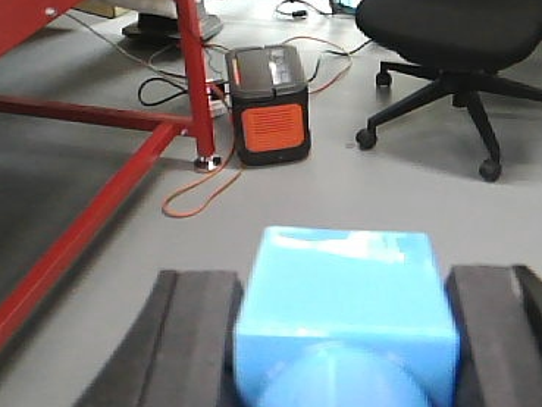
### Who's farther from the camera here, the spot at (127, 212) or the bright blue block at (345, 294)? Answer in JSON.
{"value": "spot at (127, 212)"}

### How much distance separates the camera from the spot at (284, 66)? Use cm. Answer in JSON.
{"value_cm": 208.5}

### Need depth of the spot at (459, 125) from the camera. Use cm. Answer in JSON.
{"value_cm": 219.3}

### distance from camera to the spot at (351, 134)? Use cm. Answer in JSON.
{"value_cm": 221.5}

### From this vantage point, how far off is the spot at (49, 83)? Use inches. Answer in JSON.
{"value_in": 103.1}

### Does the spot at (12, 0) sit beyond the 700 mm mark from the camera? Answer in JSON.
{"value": true}

